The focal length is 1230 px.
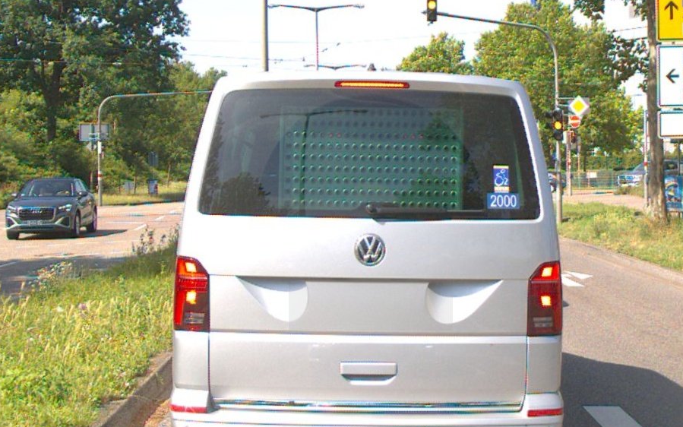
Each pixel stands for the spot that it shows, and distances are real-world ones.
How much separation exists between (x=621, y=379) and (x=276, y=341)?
4.56m

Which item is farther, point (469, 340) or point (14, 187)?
point (14, 187)

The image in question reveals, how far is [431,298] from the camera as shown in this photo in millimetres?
5420

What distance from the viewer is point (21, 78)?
7982 cm

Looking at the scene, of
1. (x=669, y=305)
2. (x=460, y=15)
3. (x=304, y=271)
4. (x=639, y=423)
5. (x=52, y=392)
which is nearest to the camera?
(x=304, y=271)

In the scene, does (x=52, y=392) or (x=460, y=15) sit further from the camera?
(x=460, y=15)

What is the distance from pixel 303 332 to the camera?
5391mm

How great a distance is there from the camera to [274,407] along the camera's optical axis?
5366 mm

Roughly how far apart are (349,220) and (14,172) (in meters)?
56.6

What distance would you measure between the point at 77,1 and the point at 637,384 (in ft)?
232

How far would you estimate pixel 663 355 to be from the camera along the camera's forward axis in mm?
10354

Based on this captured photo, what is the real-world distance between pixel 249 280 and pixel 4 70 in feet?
254

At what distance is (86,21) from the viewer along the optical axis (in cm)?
7612

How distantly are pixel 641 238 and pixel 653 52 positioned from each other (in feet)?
14.0

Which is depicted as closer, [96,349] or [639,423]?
[639,423]

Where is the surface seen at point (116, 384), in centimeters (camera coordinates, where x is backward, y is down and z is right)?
(-764, 100, -138)

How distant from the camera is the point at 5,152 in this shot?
214 ft

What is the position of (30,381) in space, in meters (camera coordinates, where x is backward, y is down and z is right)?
(-7.14, 0.91, -1.78)

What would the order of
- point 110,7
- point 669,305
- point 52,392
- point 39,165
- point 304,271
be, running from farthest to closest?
point 110,7 > point 39,165 > point 669,305 > point 52,392 > point 304,271

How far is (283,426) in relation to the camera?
209 inches

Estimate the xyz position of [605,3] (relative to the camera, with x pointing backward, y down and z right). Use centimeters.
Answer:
(-2722, -450, 595)

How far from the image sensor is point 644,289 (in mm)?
16746

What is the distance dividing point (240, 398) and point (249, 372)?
0.41ft
